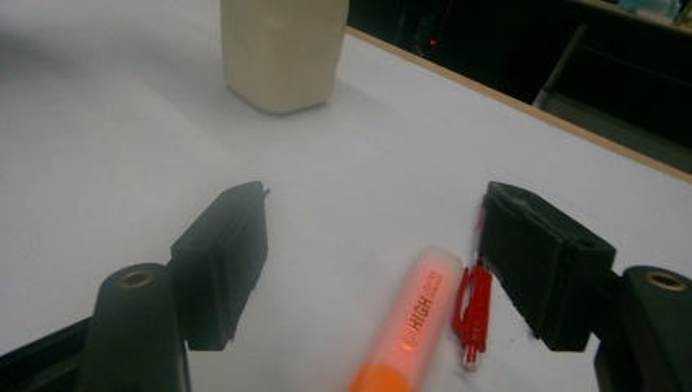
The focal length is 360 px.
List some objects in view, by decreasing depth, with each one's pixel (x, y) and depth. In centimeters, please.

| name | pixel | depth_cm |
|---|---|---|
| beige plastic container | [279, 56] | 26.2 |
| red pen | [470, 327] | 16.3 |
| orange highlighter | [399, 360] | 14.0 |

